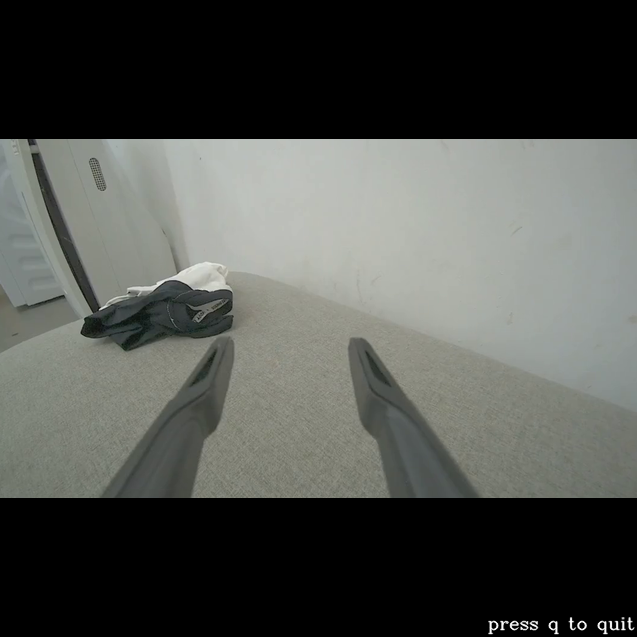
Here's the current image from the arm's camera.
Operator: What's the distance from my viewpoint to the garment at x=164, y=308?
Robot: 34.1 cm
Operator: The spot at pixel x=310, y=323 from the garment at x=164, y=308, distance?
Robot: 18.7 cm
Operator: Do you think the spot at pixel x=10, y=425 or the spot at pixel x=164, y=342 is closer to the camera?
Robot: The spot at pixel x=10, y=425
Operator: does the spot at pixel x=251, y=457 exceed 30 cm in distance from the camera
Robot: No
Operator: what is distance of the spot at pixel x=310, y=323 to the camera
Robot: 40.7 cm
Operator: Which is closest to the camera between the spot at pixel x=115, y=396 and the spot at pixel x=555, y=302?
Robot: The spot at pixel x=115, y=396
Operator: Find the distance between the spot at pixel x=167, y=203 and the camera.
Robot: 100.4 cm
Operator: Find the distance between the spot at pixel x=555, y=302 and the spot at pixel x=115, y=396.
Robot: 54.6 cm
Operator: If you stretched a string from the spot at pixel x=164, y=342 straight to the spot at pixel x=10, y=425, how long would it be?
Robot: 16.2 cm
